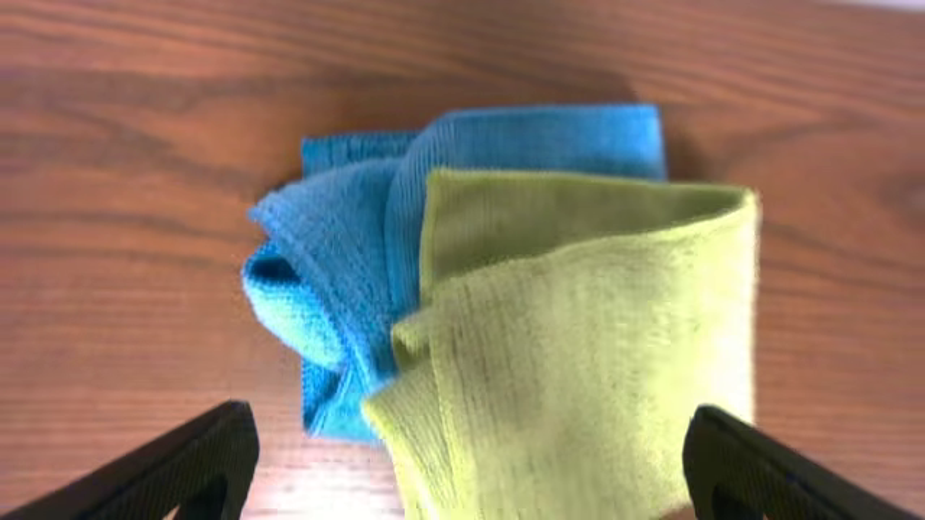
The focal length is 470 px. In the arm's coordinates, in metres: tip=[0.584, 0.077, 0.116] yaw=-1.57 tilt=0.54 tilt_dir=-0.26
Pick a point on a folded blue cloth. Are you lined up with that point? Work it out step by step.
Folded blue cloth: pixel (347, 275)
Where the gripper would land: (436, 378)
Error right in the picture ≈ -0.030 m
Error up in the picture ≈ 0.033 m
Picture right, in the arm's axes = (cos(yaw), sin(yaw)) = (cos(-1.57), sin(-1.57)) = (0.001, -1.000)
Picture up, in the arm's axes = (-sin(yaw), cos(yaw)) = (1.000, 0.001)
Move = error right * picture right + error up * picture up = -0.030 * (0.001, -1.000) + 0.033 * (1.000, 0.001) = (0.033, 0.030) m
New position = tip + move = (0.584, 0.077) + (0.033, 0.030) = (0.617, 0.107) m
Length of the move = sqrt(0.033^2 + 0.030^2) = 0.045 m
Lined up (within 0.02 m)? 0.045 >= 0.02, so no
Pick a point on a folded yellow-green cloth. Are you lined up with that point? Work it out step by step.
Folded yellow-green cloth: pixel (580, 347)
Where the gripper would land: (436, 378)
Error right in the picture ≈ 0.047 m
Error up in the picture ≈ 0.010 m
Picture right, in the arm's axes = (cos(yaw), sin(yaw)) = (cos(-1.57), sin(-1.57)) = (0.001, -1.000)
Picture up, in the arm's axes = (-sin(yaw), cos(yaw)) = (1.000, 0.001)
Move = error right * picture right + error up * picture up = 0.047 * (0.001, -1.000) + 0.010 * (1.000, 0.001) = (0.010, -0.047) m
New position = tip + move = (0.584, 0.077) + (0.010, -0.047) = (0.594, 0.030) m
Length of the move = sqrt(0.010^2 + (-0.047)^2) = 0.048 m
Lined up (within 0.02 m)? 0.048 >= 0.02, so no
